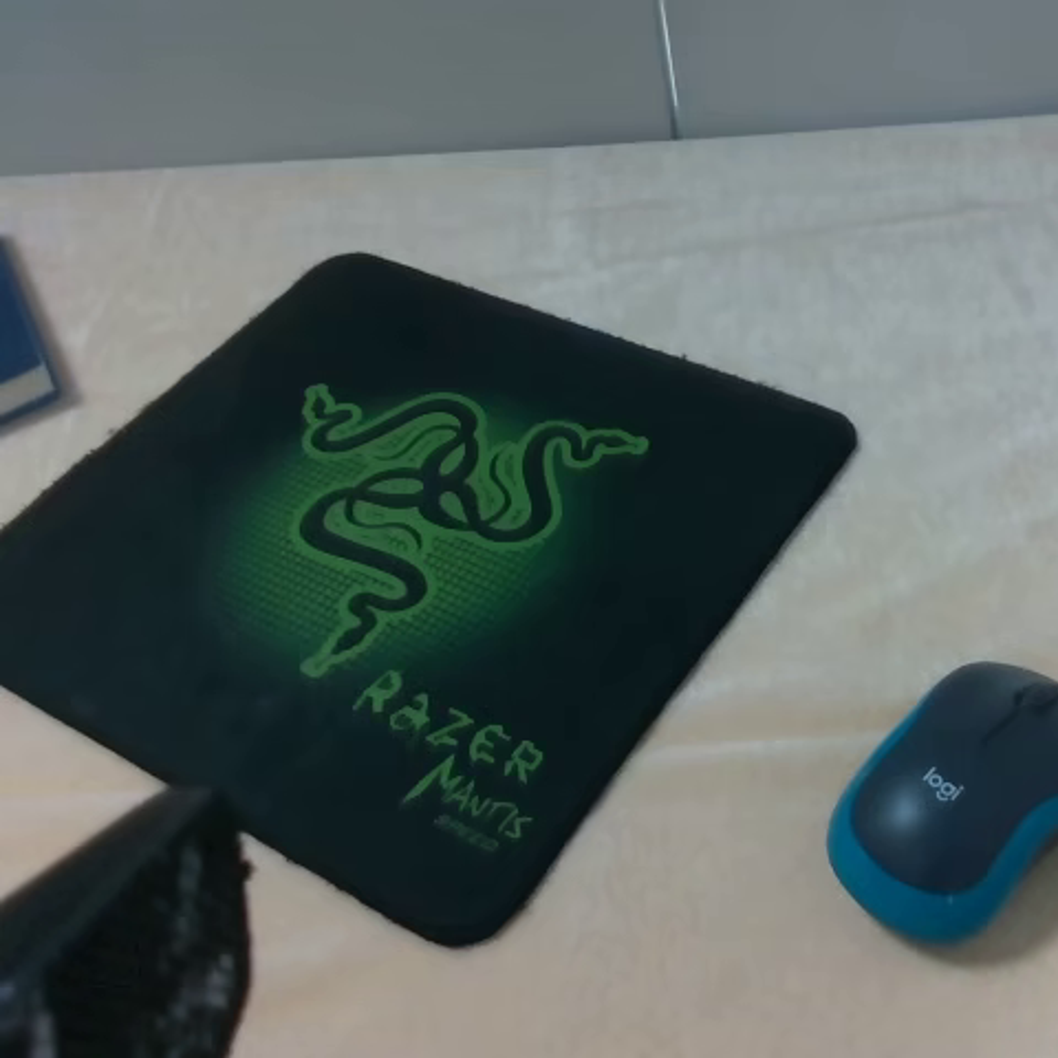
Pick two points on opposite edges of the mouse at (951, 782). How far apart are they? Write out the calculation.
Physical size: about 5.3 cm
Opposite edges: (895, 730), (1035, 860)
Size in the image = sqrt((1035 - 895)^2 + (860 - 730)^2) = 191 px
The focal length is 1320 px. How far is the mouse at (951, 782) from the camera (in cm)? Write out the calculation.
Distance from the camera = focal length * physical size / size in the image = 1320 * 5.3 / 191 = 36.6 cm
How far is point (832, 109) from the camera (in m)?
0.668
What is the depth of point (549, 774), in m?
0.430
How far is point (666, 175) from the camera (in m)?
0.663
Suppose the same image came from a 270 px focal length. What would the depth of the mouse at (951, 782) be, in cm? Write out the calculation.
Distance from the camera = focal length * physical size / size in the image = 270 * 5.3 / 191 = 7.5 cm
